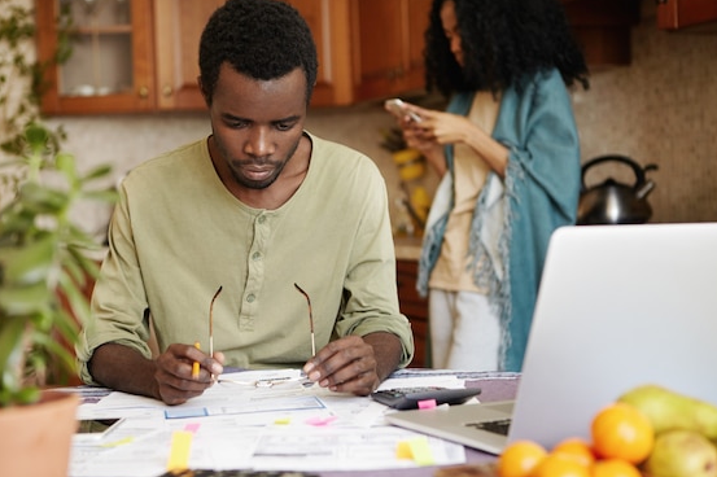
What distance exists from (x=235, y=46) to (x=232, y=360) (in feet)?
1.75

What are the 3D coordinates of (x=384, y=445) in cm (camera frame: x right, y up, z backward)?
(3, -23, -117)

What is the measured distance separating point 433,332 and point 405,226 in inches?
58.7

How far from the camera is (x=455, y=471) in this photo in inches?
35.9

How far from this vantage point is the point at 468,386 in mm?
1553

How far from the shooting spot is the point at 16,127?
455cm

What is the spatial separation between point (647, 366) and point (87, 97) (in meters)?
3.68

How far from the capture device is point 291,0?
4.37 meters

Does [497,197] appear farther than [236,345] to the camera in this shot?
Yes

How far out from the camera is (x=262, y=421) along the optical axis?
1.29 meters

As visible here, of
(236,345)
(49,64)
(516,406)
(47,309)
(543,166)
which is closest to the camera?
(47,309)

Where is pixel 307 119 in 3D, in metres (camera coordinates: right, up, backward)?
(-0.24, 0.55, -4.96)

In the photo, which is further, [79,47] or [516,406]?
[79,47]

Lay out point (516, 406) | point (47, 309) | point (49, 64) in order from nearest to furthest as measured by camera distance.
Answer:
point (47, 309)
point (516, 406)
point (49, 64)

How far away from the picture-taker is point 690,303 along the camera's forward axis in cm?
108

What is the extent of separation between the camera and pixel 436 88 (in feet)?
11.4

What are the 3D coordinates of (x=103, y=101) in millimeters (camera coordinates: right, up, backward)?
(-1059, 567, -4398)

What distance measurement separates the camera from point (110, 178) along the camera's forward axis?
15.9 ft

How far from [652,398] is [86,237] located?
1.72 feet

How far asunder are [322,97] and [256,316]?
106 inches

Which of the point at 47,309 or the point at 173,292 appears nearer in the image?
the point at 47,309

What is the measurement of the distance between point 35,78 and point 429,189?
171 cm

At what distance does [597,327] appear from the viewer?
1.01m
